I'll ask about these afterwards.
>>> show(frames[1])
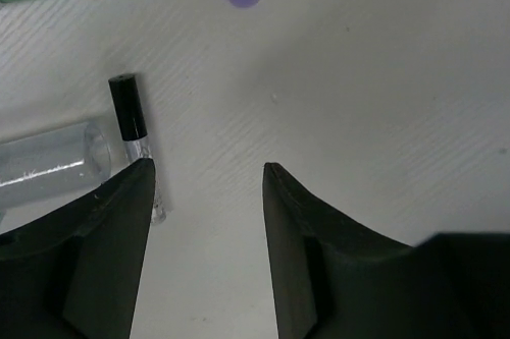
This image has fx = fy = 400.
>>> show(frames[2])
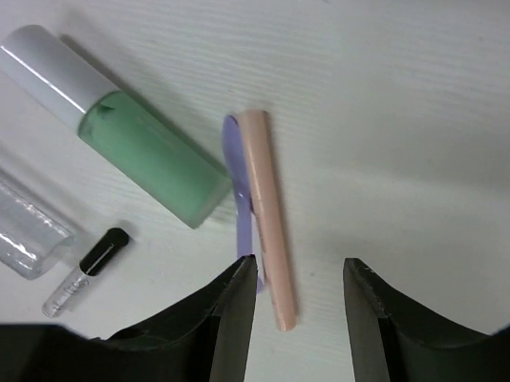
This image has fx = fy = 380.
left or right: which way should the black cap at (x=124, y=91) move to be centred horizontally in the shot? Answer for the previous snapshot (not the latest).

Right

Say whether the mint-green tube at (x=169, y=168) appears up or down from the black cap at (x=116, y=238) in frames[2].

Up

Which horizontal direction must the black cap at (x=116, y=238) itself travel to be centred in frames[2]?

Right

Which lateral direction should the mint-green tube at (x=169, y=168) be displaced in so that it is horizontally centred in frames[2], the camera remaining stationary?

Right

